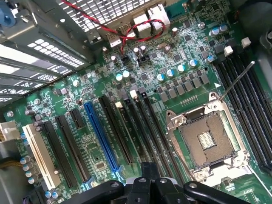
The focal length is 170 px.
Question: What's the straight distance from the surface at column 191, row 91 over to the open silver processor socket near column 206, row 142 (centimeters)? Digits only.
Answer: 6.5

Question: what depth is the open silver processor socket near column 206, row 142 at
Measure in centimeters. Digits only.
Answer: 20.3

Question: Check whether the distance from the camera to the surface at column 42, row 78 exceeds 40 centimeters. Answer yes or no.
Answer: No.

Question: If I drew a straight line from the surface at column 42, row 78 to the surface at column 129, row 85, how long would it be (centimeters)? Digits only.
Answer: 10.3

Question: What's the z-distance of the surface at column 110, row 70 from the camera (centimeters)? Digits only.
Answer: 21.1

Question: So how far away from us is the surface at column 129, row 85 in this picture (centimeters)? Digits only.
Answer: 21.0

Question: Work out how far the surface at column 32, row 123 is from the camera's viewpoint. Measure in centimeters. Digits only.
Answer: 22.1

